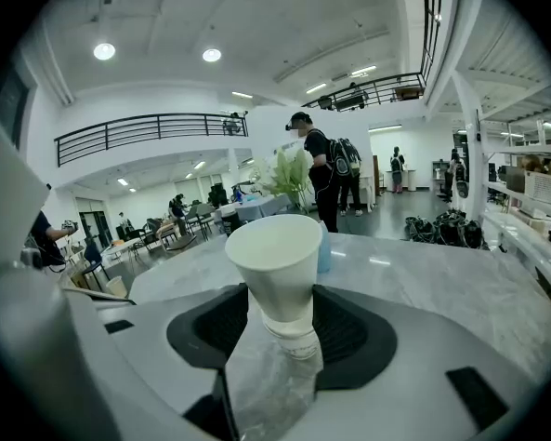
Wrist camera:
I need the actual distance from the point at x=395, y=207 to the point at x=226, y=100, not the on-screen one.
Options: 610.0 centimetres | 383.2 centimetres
610.0 centimetres

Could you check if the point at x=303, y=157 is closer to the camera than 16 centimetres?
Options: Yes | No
No

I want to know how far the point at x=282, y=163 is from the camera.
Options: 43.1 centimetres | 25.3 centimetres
25.3 centimetres

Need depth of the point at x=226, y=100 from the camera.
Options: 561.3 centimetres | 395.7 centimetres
395.7 centimetres

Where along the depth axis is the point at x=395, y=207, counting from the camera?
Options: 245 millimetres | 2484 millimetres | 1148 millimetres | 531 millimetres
2484 millimetres

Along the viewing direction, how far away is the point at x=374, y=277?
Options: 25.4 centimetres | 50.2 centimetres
25.4 centimetres

